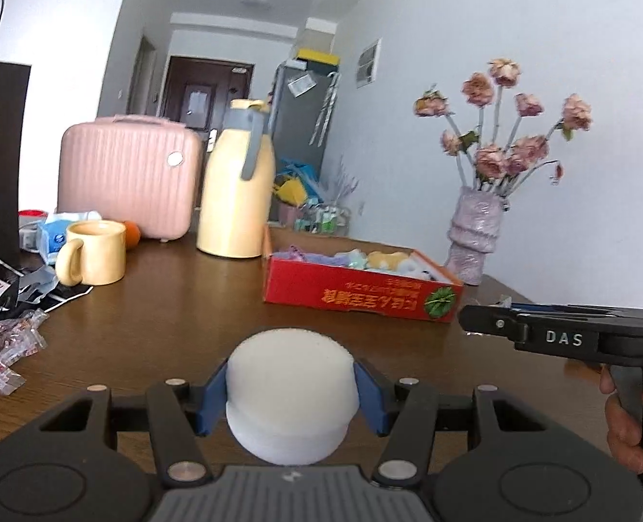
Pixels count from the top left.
Input: how about the point at (333, 96), is it farther than 7 metres from the camera
[A] Yes
[B] No
Output: [B] No
Input: I'm trying to tell which is farther from the camera, the point at (490, 404) or the white sponge at pixel (289, 396).
[A] the white sponge at pixel (289, 396)
[B] the point at (490, 404)
Output: [A] the white sponge at pixel (289, 396)
Input: What's the depth of the point at (232, 41) in this frame?
[A] 1.3 metres
[B] 2.3 metres
[C] 4.1 metres
[D] 0.7 metres
Output: [C] 4.1 metres
Input: Camera distance of the point at (179, 39)?
[A] 1.1 metres
[B] 7.4 metres
[C] 2.1 metres
[D] 3.9 metres
Output: [D] 3.9 metres
Input: distance from camera to the point at (321, 241)?
[A] 0.7 metres
[B] 0.5 metres
Output: [A] 0.7 metres
Input: From the white sponge at pixel (289, 396), how far is the point at (321, 241)?
[A] 0.6 metres
[B] 1.1 metres
[C] 0.4 metres
[D] 1.9 metres
Output: [A] 0.6 metres
Input: What's the extra depth of the point at (219, 33) beyond the point at (437, 130)?
[A] 2.5 metres
[B] 1.2 metres
Output: [A] 2.5 metres
Input: distance the point at (490, 404) and the point at (232, 41)
[A] 11.1 metres
[B] 5.2 metres
Output: [B] 5.2 metres
